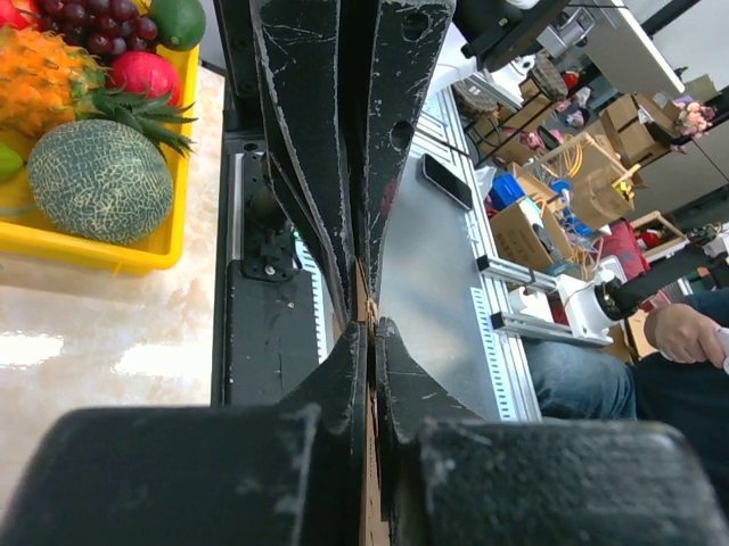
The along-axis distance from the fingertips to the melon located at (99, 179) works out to 215 millimeters.
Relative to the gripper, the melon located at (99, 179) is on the left.
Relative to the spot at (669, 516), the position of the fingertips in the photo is higher.
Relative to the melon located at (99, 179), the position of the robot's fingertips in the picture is lower.
